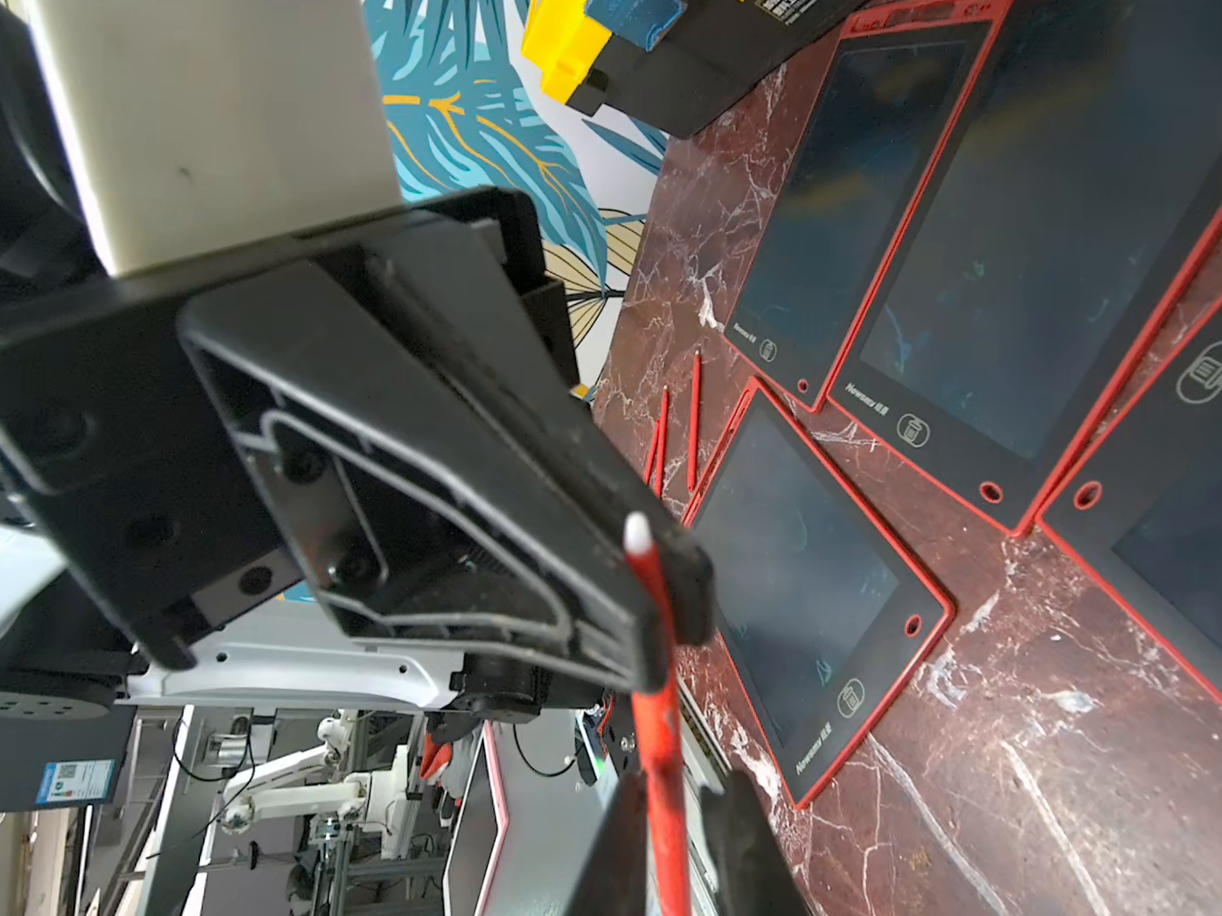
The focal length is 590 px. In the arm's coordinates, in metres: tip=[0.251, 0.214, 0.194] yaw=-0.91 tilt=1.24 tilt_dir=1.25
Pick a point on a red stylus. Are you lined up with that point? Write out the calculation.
Red stylus: at (665, 765)
Going straight down, the gripper lands at: (1187, 784)
Error right in the picture ≈ 0.003 m
Error up in the picture ≈ 0.005 m
Picture right, in the arm's axes = (cos(yaw), sin(yaw)) = (cos(-0.91), sin(-0.91)) = (0.614, -0.790)
Picture up, in the arm's axes = (-sin(yaw), cos(yaw)) = (0.790, 0.614)
Move = error right × picture right + error up × picture up = 0.003 × (0.614, -0.790) + 0.005 × (0.790, 0.614) = (0.006, 0.001) m
New position = tip + move = (0.251, 0.214) + (0.006, 0.001) = (0.257, 0.215) m
Distance to move = √(0.006² + 0.001²) = 0.006 m
Lined up (within 0.02 m)? 0.006 < 0.02, so yes
